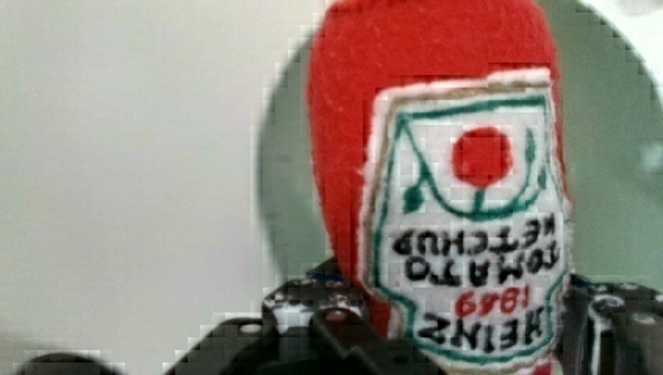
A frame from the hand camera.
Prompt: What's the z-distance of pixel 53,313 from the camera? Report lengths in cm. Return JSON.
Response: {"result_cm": 25.2}

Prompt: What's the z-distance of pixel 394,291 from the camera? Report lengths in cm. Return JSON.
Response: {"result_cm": 12.4}

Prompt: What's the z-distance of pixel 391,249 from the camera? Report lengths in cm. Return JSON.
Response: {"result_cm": 12.4}

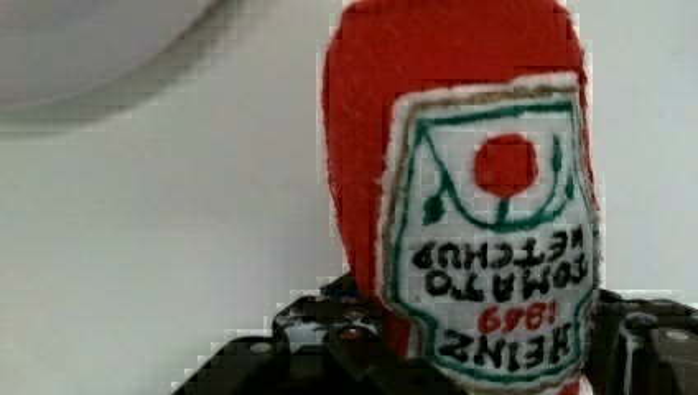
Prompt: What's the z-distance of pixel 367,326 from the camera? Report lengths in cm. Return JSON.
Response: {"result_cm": 11.5}

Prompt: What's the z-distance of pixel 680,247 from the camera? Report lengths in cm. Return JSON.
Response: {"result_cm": 21.0}

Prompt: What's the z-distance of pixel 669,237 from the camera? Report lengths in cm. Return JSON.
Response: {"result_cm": 21.1}

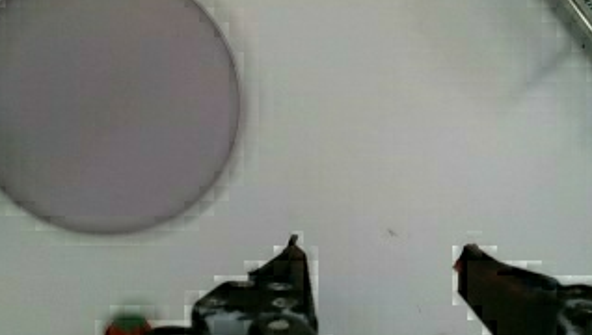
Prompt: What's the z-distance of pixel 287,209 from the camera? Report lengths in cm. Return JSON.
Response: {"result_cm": 54.1}

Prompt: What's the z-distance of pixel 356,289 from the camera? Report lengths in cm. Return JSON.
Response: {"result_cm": 53.8}

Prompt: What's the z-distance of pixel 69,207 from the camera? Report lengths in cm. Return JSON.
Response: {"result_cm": 52.3}

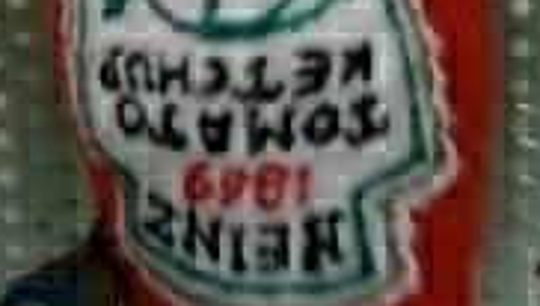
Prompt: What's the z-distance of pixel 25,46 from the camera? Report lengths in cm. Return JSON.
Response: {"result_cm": 17.4}

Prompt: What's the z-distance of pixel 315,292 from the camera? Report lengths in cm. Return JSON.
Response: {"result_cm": 14.5}

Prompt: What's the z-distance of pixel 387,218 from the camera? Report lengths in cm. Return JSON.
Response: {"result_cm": 14.3}

